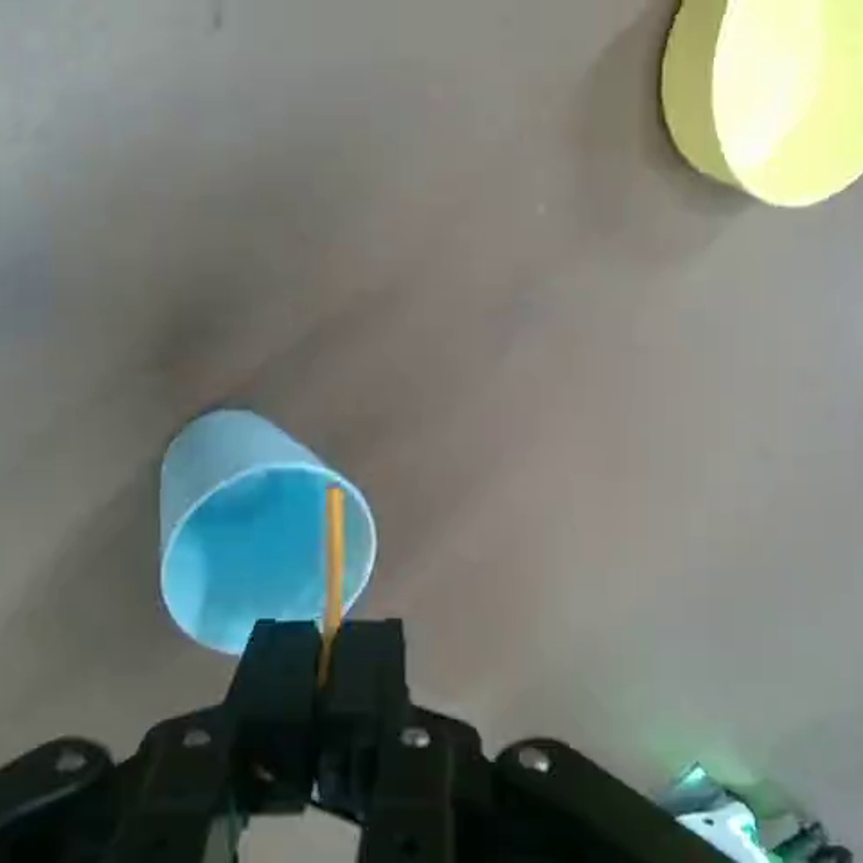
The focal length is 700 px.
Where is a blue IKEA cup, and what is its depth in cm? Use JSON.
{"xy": [265, 531], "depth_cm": 30.4}
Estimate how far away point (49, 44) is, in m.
0.231
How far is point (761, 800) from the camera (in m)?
0.599
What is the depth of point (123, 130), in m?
0.248
